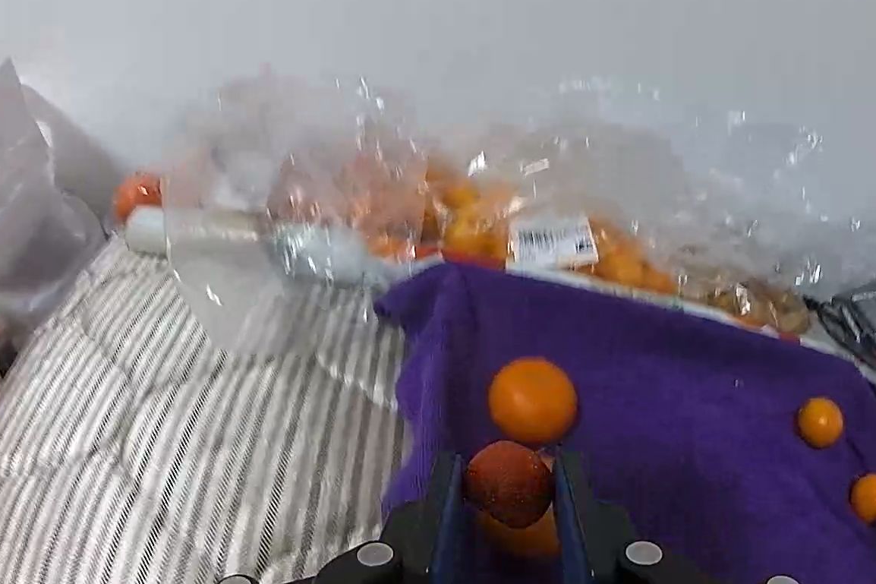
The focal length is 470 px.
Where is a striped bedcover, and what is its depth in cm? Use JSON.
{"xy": [136, 465], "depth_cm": 14.7}
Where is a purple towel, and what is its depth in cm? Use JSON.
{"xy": [685, 434], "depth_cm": 24.2}
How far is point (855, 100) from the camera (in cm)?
33.4
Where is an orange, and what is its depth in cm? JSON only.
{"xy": [533, 396], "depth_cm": 19.8}
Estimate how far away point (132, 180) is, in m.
0.230
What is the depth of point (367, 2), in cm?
26.9
